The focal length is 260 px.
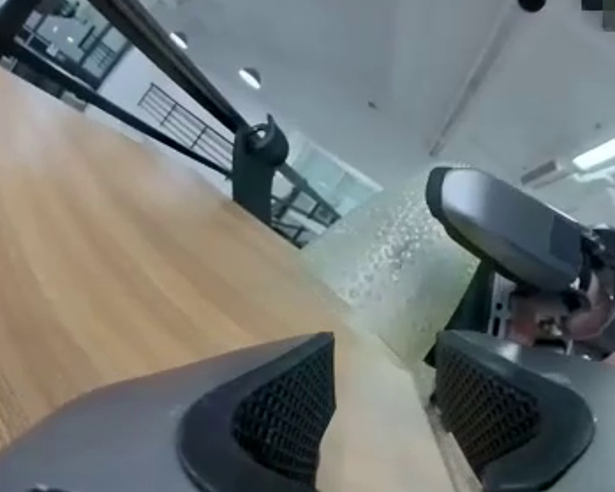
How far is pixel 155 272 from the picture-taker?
24.6cm

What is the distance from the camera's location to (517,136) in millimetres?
2783

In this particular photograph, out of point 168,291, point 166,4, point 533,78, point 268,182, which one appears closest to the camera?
point 168,291

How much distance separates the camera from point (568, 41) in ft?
3.815

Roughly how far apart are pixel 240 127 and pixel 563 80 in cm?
307.9

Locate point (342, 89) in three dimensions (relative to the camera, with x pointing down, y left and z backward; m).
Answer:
(-3.352, -0.629, -5.068)

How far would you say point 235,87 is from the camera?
549.5 cm

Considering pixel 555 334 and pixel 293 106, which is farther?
pixel 293 106

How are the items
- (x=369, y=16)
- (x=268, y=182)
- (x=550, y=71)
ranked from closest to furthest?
(x=268, y=182)
(x=550, y=71)
(x=369, y=16)

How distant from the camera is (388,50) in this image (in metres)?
3.117

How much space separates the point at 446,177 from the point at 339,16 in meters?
4.474

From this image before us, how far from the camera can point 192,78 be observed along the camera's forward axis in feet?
2.400

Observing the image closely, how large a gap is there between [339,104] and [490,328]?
19.691 ft

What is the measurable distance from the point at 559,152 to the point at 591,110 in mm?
967

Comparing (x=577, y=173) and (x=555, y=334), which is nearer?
(x=555, y=334)

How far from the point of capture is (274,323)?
1.013ft

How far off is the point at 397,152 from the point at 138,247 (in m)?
5.872

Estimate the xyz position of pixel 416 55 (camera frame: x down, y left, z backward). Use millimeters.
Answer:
(-2636, -1398, -2867)

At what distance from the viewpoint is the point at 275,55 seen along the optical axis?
523.0 centimetres

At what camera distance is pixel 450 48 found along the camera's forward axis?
7.788 ft

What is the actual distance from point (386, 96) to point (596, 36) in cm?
365.0

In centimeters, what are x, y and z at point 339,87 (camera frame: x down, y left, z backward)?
(-339.3, -55.1, -507.4)

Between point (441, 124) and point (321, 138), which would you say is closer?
point (441, 124)
